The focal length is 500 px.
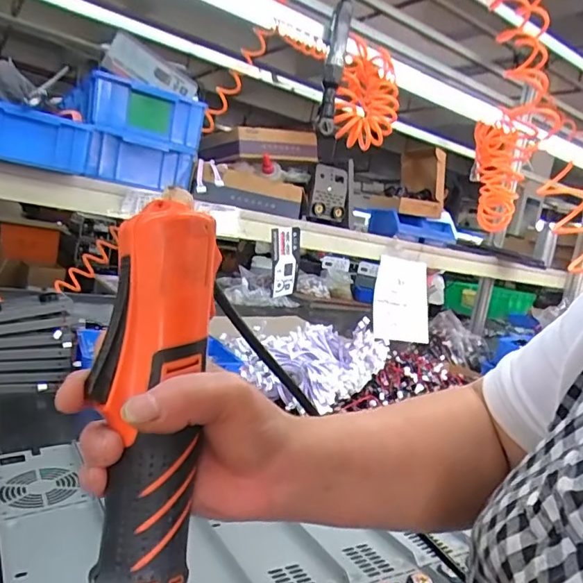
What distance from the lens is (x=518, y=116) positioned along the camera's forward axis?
1.218 meters

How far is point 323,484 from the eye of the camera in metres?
0.263

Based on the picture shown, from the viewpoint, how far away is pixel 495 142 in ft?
4.369

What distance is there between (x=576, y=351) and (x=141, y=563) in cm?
22.5

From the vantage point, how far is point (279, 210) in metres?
1.082

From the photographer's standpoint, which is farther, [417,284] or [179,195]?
[417,284]

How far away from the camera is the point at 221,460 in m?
0.240

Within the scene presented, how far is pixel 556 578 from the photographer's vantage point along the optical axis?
0.179 metres

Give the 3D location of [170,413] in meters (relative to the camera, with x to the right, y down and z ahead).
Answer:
(-0.050, 0.051, 0.210)

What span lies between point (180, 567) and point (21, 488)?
1.630 feet

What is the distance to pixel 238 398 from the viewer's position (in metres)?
0.230

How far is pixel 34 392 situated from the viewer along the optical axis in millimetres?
900

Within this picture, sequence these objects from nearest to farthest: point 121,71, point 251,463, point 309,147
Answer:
point 251,463, point 121,71, point 309,147

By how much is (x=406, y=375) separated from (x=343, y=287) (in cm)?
159.8

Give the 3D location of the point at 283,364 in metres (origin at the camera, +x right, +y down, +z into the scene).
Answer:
(-0.016, 0.147, 1.025)

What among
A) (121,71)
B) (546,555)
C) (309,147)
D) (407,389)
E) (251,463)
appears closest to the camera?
(546,555)

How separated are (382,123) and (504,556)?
0.965m

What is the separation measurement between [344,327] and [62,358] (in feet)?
6.228

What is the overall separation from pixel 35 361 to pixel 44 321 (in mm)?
72

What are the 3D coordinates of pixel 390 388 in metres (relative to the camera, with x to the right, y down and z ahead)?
(0.230, 0.225, 1.172)

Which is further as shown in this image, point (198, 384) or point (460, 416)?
point (460, 416)

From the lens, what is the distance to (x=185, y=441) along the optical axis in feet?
0.744
